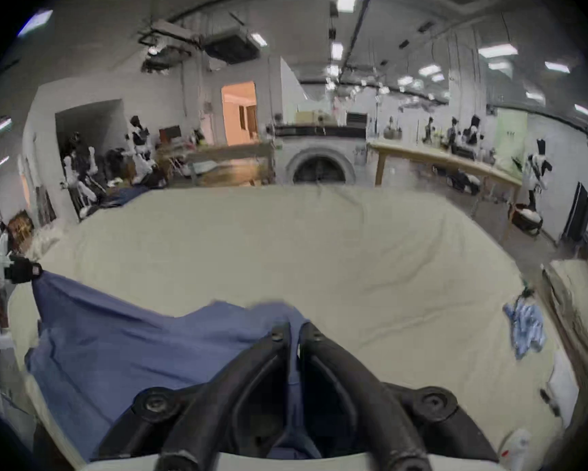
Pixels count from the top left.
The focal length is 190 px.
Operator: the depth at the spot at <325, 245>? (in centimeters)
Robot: 44.8 cm
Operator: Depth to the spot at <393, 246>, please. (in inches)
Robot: 17.1 in
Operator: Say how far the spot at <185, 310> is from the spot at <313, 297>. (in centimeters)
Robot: 22.9 cm
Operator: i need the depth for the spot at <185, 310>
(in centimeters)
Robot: 28.9 cm
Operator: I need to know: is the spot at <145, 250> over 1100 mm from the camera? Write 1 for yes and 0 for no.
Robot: 0
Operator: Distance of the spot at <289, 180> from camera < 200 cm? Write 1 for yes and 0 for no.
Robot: 1
